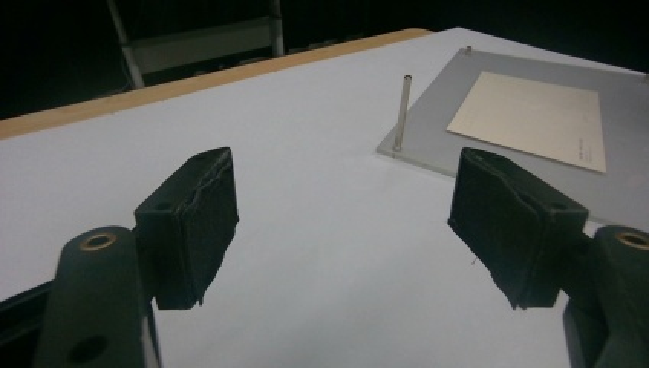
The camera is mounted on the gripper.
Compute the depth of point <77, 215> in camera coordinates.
231 millimeters

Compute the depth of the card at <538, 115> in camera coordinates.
359 millimeters

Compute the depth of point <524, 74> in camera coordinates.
454 millimeters

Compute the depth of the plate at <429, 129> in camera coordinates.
331 millimeters

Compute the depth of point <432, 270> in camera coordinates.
199 millimeters

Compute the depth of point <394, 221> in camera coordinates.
232 millimeters

